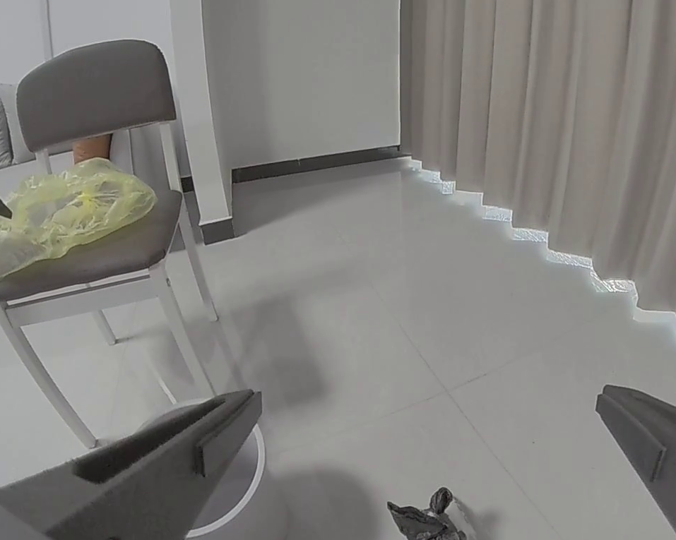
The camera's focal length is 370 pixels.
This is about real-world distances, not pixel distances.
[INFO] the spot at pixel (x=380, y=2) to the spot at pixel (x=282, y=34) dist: 63.2 cm
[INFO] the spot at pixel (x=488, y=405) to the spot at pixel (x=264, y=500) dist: 51.5 cm
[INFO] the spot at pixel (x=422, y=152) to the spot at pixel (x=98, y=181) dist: 176.7 cm
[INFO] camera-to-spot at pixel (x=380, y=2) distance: 183.7 cm
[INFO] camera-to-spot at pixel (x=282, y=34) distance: 182.6 cm
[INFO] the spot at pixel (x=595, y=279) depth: 105.6 cm
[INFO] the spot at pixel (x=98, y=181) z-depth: 63.0 cm
